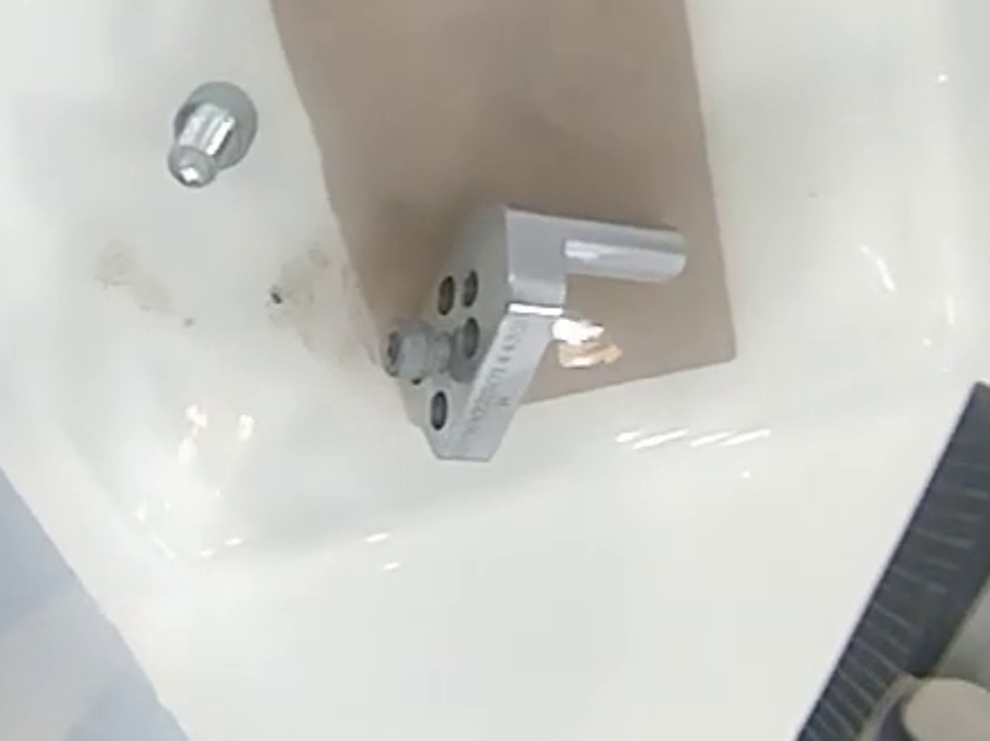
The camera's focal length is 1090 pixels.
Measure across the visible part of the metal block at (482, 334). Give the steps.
Actual size ≈ 4.6 cm
Edges: (408, 408), (596, 222)
Apparent size = √((596 − 408)² + (408 − 222)²) = 264 px
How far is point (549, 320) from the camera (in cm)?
17.2
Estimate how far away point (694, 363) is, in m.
0.202
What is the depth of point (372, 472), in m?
0.221
